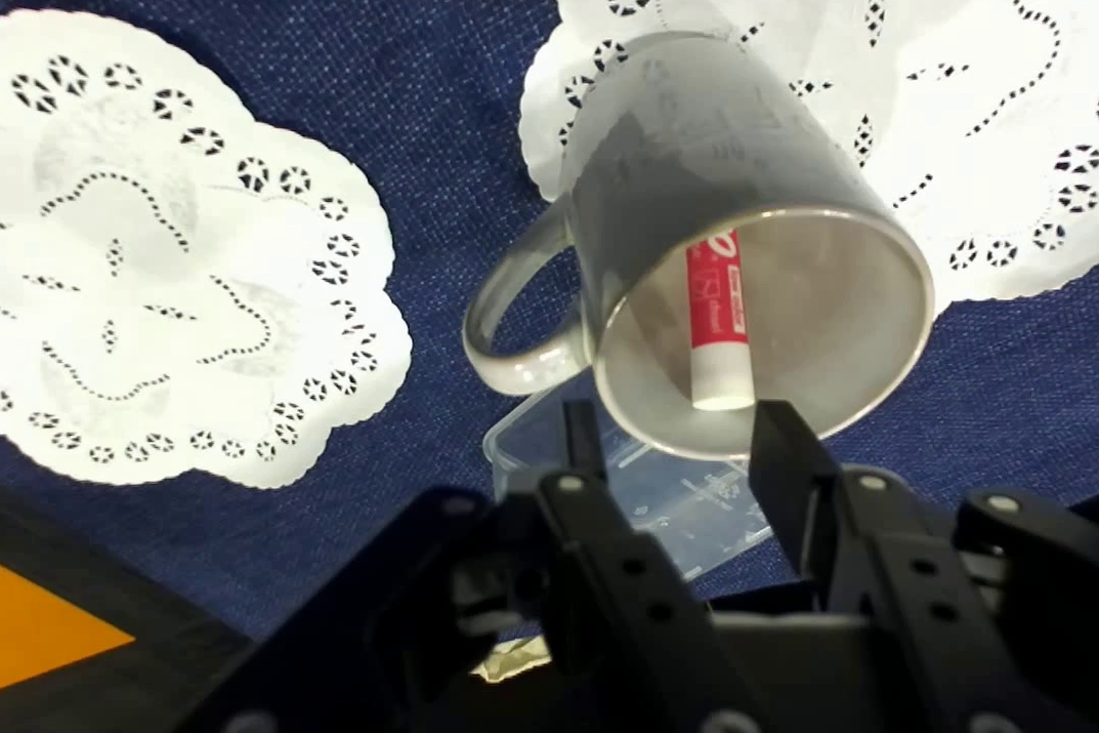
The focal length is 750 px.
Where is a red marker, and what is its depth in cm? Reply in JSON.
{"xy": [717, 301], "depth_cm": 20.9}
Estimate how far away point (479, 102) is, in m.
0.264
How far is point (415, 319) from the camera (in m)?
0.329
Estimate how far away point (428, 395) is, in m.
0.362
